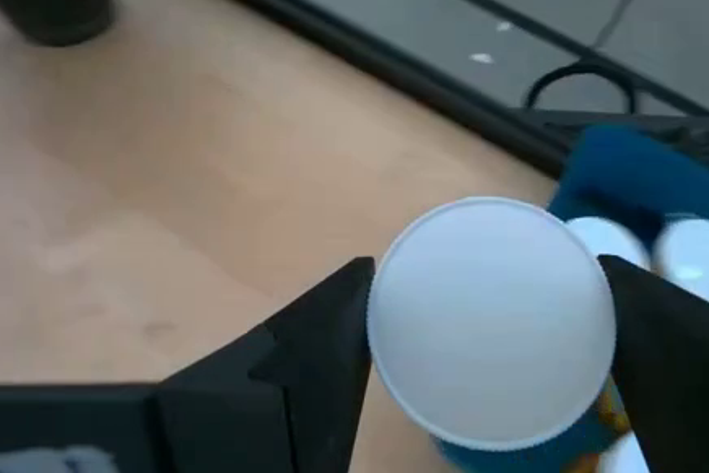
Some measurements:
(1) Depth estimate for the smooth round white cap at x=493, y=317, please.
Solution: 0.093 meters
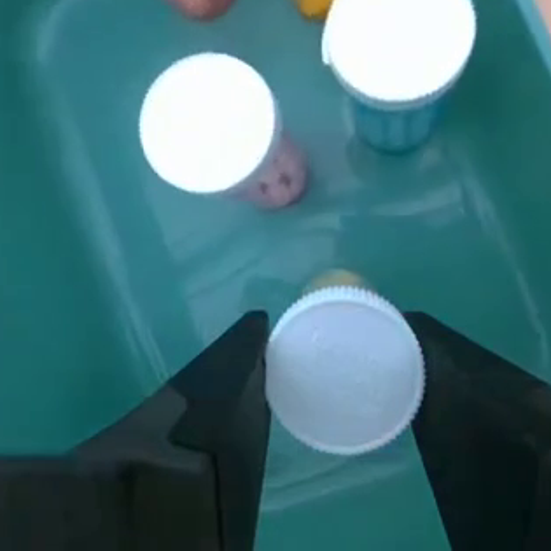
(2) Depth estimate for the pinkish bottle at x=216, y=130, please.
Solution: 0.103 meters
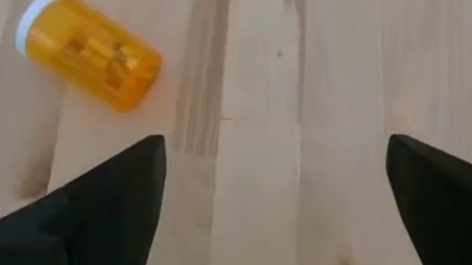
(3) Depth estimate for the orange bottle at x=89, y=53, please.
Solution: 0.235 meters
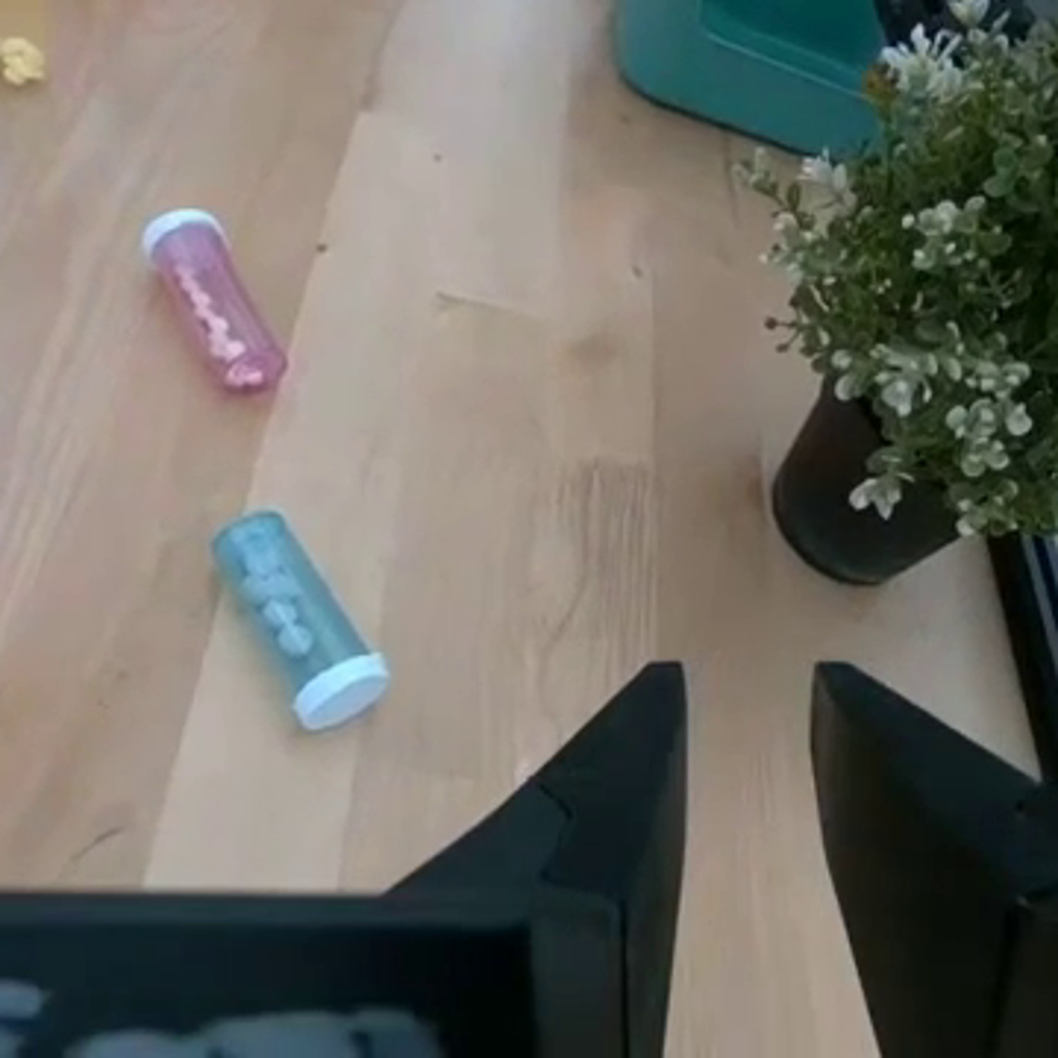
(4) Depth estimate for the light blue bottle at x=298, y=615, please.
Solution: 0.267 meters
